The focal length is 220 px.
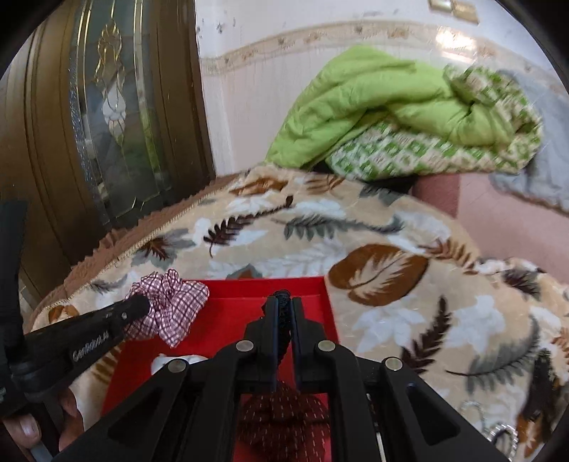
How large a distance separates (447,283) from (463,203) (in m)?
0.193

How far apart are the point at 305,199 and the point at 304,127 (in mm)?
196

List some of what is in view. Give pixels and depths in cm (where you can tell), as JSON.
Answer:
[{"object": "dark red dotted scrunchie", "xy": [285, 416], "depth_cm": 13.6}, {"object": "thin black braided band", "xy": [283, 295]}, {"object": "blanket", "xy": [391, 320], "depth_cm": 23.9}, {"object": "dark wooden cabinet", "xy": [89, 107]}, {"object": "plaid scrunchie", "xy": [171, 306], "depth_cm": 17.5}]

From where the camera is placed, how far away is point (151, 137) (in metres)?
0.674

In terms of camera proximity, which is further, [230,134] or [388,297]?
[230,134]

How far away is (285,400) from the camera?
14.8cm

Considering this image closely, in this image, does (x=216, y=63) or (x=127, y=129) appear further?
(x=216, y=63)

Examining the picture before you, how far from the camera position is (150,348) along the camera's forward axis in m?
0.211

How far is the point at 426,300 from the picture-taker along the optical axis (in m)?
0.250

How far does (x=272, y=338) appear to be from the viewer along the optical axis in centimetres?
8.1

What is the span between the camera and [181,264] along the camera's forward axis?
352mm

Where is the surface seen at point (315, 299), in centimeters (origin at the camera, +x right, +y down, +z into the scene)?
(4.5, 6.9, 27.7)

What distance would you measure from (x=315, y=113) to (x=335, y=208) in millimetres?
246

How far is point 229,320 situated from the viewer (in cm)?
25.6

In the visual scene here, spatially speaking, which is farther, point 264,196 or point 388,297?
point 264,196

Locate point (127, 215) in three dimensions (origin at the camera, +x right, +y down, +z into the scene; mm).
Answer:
(-599, -120, 693)

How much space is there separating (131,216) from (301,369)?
0.893 meters

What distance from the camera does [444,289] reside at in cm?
24.3
